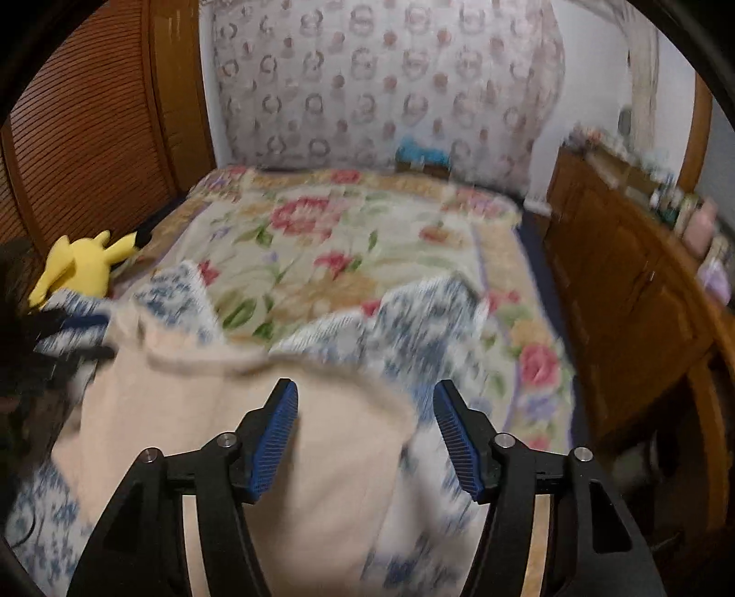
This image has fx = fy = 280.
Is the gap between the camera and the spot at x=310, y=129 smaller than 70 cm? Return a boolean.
false
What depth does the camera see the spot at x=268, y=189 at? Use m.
1.121 m
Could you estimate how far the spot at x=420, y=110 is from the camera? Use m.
1.366 m
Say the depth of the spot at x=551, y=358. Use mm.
578 mm
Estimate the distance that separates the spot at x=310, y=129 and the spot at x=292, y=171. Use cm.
55.2 cm
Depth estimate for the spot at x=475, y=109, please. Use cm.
126.7 cm
